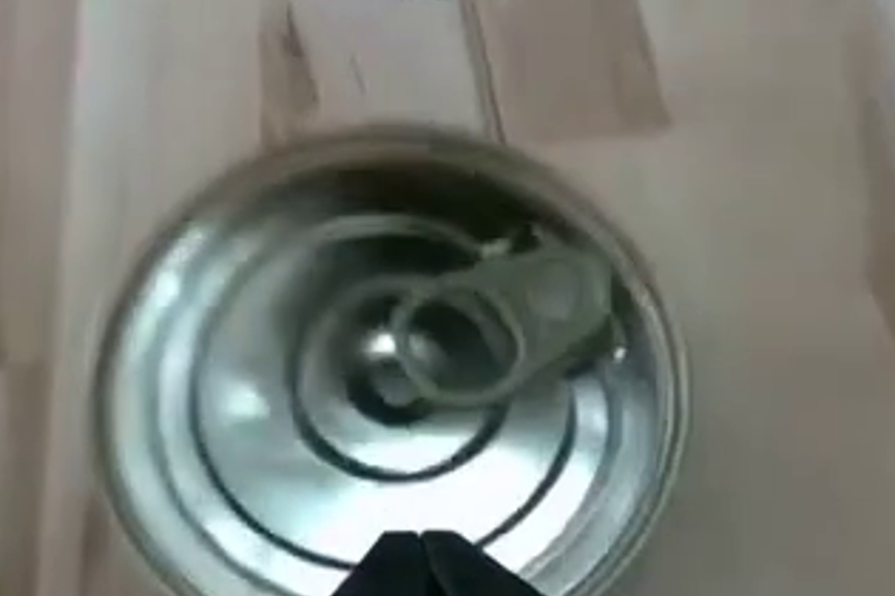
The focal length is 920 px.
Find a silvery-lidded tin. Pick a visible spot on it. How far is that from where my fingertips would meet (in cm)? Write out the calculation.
Where the fingertips would meet: at (429, 577), depth ≈ 11.0 cm
Silvery-lidded tin: at (277, 455), depth ≈ 14.3 cm
Ahead = object depth - fingertip depth = 14.3 - 11.0 = 3.3 cm
Right of the fingertips ≈ -2.0 cm
Down from the fingertips ≈ -1.3 cm
Total distance = sqrt(ahead^2 + right^2 + down^2) = sqrt(3.3^2 + (-2.0)^2 + (-1.3)^2) = 4.1 cm
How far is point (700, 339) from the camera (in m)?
0.177
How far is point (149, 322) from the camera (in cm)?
14.5
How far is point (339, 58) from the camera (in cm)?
21.2
